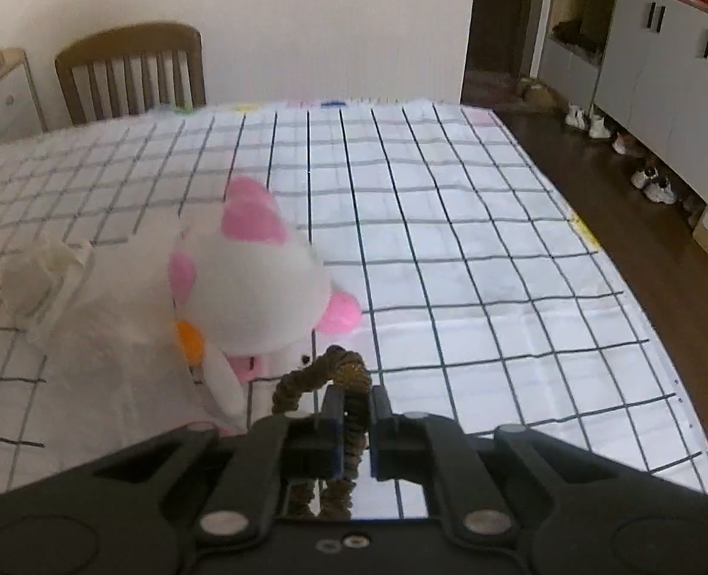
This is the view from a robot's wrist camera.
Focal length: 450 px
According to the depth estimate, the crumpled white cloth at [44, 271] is 25.5 cm from the camera.
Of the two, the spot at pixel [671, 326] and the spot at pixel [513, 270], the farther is the spot at pixel [671, 326].
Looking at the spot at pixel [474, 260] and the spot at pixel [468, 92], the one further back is the spot at pixel [468, 92].
